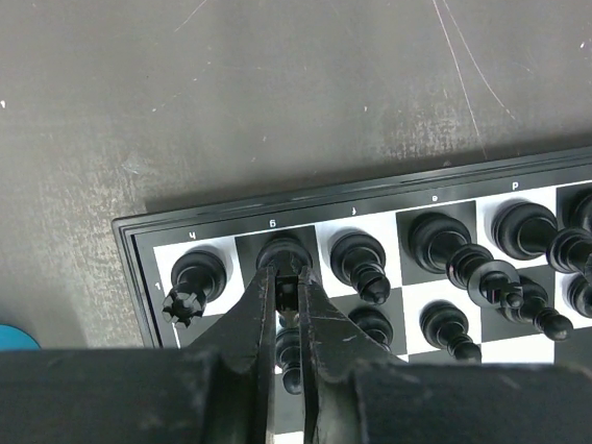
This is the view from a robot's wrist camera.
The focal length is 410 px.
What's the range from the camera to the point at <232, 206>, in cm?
17.4 cm

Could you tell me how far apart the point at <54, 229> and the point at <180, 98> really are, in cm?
8.9 cm

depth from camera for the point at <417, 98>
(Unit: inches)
7.4 in

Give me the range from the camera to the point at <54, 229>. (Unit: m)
0.194 m

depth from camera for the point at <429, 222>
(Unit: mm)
173 mm

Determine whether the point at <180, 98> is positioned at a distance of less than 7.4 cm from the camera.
no

